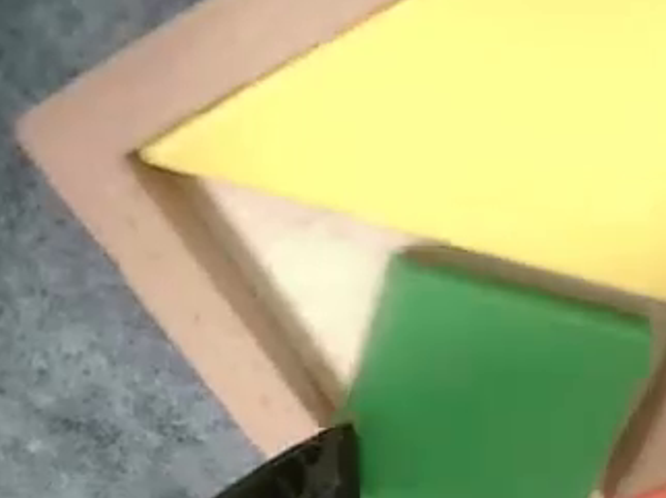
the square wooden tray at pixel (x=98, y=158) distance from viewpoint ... 119 millimeters.
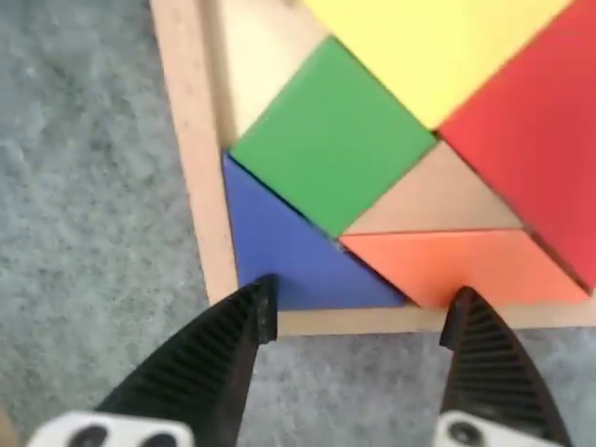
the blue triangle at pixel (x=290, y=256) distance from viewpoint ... 118 millimeters.
